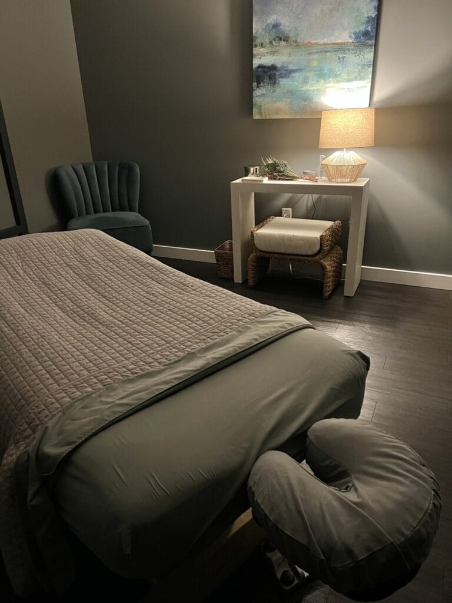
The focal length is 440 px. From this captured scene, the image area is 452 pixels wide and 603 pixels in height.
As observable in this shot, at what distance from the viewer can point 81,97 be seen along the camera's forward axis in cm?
385

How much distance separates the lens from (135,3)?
11.1 feet

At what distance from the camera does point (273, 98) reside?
3.16m

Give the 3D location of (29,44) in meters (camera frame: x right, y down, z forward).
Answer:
(-1.48, -1.93, 3.35)

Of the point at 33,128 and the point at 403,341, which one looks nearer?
the point at 403,341

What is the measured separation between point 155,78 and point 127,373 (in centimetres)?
302

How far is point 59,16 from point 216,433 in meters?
3.77

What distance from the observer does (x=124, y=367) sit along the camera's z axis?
50.9 inches

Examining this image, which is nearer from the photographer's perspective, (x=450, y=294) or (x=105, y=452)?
(x=105, y=452)

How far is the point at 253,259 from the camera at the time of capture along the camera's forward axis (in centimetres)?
323

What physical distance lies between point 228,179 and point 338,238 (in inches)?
39.9

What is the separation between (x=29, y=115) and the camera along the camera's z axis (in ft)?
11.3

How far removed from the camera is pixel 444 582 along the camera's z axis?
1.25m

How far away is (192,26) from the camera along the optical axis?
3.25m

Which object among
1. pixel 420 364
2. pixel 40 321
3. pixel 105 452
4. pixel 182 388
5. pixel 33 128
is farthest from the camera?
pixel 33 128

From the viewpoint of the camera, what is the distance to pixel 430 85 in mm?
2789

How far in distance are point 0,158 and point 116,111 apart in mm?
1049

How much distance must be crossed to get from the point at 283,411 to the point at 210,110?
2.87m

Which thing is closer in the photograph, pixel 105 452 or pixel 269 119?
pixel 105 452

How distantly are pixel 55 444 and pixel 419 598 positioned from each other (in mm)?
1055

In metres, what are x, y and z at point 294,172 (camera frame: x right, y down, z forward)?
(0.51, -0.96, 3.32)

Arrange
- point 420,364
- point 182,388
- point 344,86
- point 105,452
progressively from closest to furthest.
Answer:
1. point 105,452
2. point 182,388
3. point 420,364
4. point 344,86

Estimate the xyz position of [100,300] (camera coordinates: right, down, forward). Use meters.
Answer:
(-0.50, 0.00, 1.77)
